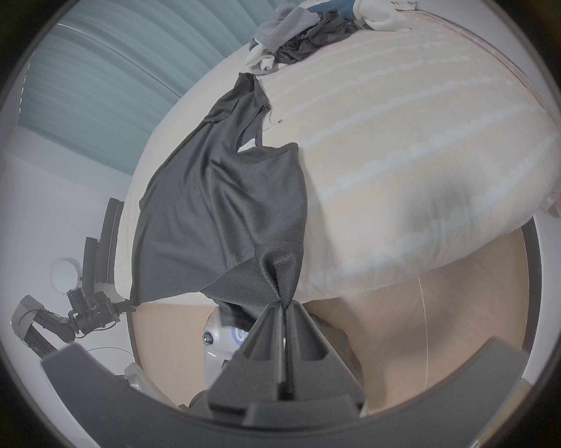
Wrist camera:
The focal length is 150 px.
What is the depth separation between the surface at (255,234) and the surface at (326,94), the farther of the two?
0.033 m
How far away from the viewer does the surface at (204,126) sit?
0.338 m
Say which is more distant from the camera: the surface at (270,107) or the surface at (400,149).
the surface at (270,107)
